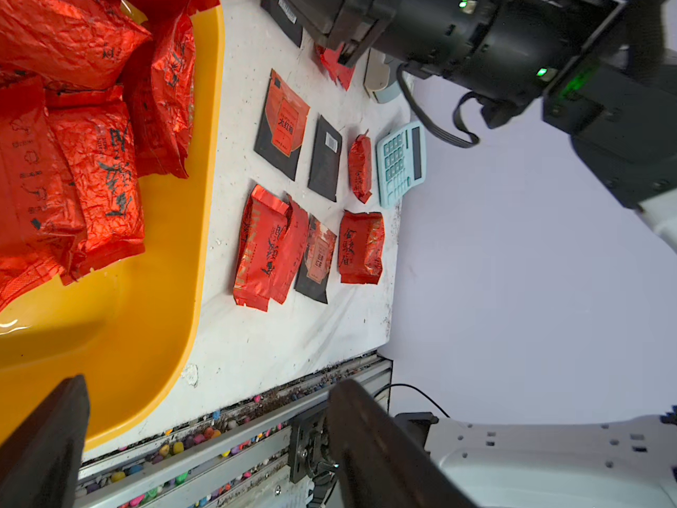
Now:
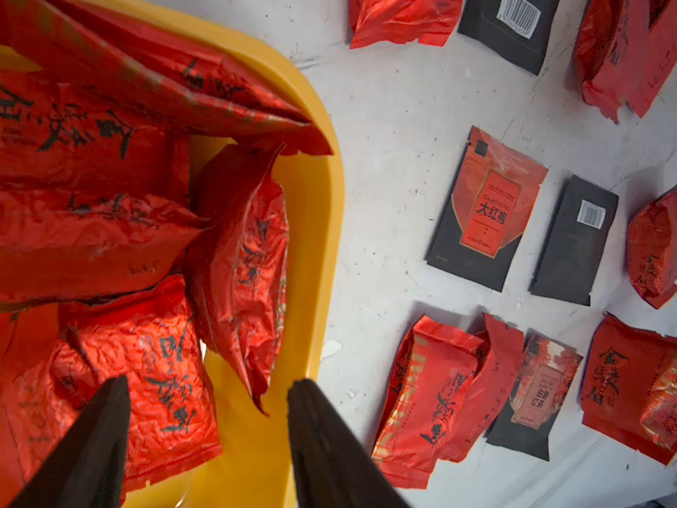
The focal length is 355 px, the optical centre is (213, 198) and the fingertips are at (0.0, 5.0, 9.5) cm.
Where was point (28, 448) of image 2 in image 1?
[21, 183]
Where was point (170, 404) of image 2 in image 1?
[114, 189]
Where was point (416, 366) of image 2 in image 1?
[255, 217]
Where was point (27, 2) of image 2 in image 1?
out of view
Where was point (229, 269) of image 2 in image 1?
[162, 71]
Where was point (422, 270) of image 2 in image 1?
[252, 157]
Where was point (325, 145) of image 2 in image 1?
[216, 0]
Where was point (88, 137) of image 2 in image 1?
out of view
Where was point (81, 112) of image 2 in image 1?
out of view
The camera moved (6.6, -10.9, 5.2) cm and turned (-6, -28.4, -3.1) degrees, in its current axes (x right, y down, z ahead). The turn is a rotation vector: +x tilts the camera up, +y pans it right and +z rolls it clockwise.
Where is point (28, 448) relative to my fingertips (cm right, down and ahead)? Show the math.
Match in image 1: (21, 183)
Lens distortion: small
Corrected for the turn = (21, 183) rotated by (6, 28.4, 3.1) degrees = (214, 144)
Parallax in y = 144 − 448 = -304 px
Pixels from centre = 144 − 198 = -54 px
Depth = (focal length × move down − pixels from centre × move ahead) ÷ parallax = (355 × (-10.9) − (-54) × 5.2) ÷ (-304) = (-3869.5 − (-280.8)) ÷ (-304) = -3588.7 ÷ (-304) = 11.8 cm
Right of the camera ≈ -6.2 cm
Down from the camera ≈ 7.8 cm
From the fingertips = (right, down, depth) − fingertips = (-6.2, 7.8, 11.8) − (0.0, 5.0, 9.5) = (-6.2, 2.8, 2.3) cm
Between the fingers? no
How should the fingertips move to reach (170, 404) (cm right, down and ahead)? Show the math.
Match in image 1: (114, 189)
Lens distortion: small
Corrected for the turn = (114, 189) rotated by (6, 28.4, 3.1) degrees = (295, 151)
Parallax in y = 151 − 404 = -253 px
Pixels from centre = 151 − 198 = -47 px
Depth = (focal length × move down − pixels from centre × move ahead) ÷ parallax = (355 × (-10.9) − (-47) × 5.2) ÷ (-253) = (-3869.5 − (-244.4)) ÷ (-253) = -3625.1 ÷ (-253) = 14.3 cm
Right of the camera ≈ -1.7 cm
Down from the camera ≈ 7.8 cm
From the fingertips = (right, down, depth) − fingertips = (-1.7, 7.8, 14.3) − (0.0, 5.0, 9.5) = (-1.7, 2.8, 4.8) cm
Between the fingers? no
